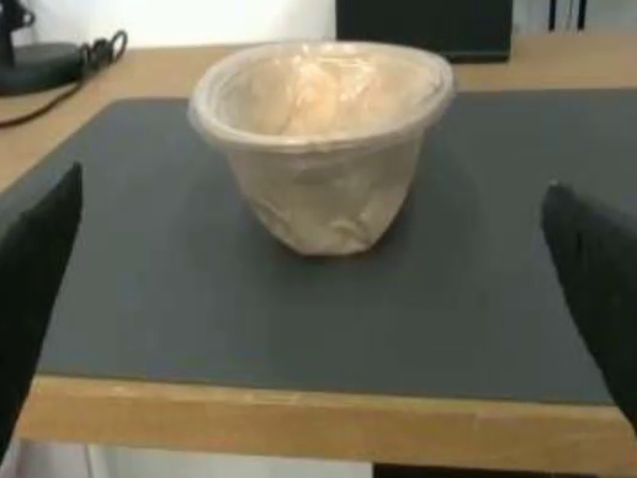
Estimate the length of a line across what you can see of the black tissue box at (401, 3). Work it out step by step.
True span ≈ 19.4 cm
Opposite edges: (335, 3), (511, 3)
Apparent span = 511 - 335 = 176 px
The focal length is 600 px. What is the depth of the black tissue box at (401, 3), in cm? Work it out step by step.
Distance = focal length · true span / apparent span = 600 · 19.4 / 176 = 66.1 cm
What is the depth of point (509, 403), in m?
0.244
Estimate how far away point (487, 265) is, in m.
0.324
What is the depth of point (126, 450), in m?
1.187
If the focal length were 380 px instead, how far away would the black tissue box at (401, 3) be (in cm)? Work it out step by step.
Distance = focal length · true span / apparent span = 380 · 19.4 / 176 = 41.9 cm
